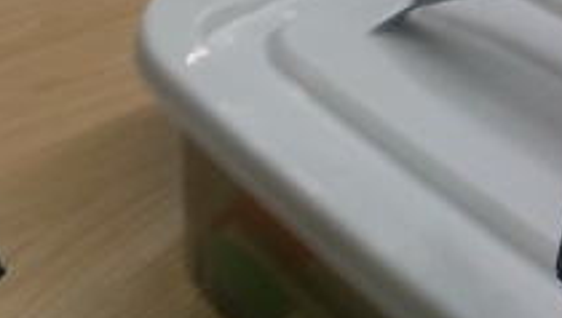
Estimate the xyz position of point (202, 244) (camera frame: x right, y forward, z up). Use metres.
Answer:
(-0.033, 0.237, -0.035)

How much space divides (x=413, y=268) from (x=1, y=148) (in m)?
0.238

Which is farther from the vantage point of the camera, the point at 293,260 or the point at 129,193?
the point at 129,193

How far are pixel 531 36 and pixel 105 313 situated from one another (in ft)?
0.702

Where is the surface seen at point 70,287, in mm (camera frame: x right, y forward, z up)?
(-94, 252, -57)

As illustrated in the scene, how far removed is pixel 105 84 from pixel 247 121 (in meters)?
0.202

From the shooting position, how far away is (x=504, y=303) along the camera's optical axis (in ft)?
0.487

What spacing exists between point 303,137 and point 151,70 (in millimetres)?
57

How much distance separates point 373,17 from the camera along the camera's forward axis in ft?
0.772

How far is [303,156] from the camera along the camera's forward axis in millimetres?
169

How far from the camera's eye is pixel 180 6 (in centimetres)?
20.4

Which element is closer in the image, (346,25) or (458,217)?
(458,217)

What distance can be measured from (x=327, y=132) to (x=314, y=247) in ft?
0.117

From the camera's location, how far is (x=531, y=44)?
0.809 feet

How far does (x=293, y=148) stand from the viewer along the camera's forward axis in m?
0.171

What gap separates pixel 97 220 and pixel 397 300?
17.6cm

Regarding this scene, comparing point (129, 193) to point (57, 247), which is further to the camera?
point (129, 193)

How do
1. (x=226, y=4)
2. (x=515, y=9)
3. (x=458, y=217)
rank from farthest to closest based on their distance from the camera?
1. (x=515, y=9)
2. (x=226, y=4)
3. (x=458, y=217)

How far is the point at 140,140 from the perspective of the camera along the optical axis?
1.055ft

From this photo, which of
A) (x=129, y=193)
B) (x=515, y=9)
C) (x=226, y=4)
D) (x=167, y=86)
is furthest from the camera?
(x=129, y=193)

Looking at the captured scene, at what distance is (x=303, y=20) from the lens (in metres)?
0.222

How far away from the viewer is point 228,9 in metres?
0.209

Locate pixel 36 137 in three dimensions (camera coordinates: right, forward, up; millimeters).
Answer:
(-135, 308, 12)
